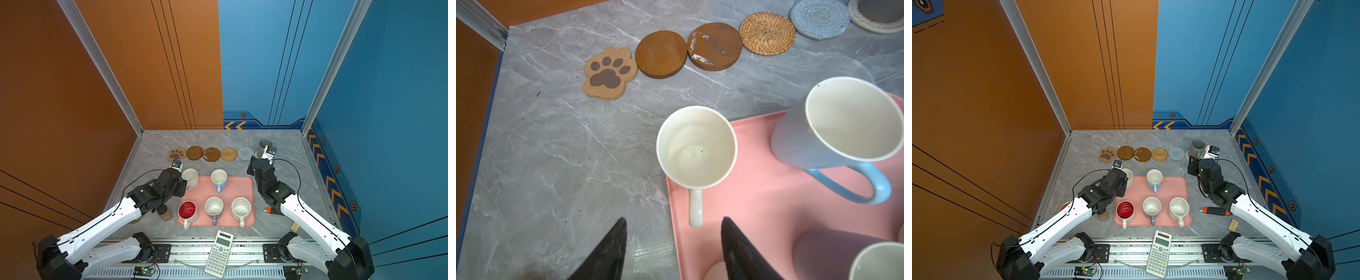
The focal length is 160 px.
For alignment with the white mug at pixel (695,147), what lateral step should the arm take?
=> 1.5 in right
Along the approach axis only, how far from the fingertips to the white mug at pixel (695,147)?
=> around 6.2 in
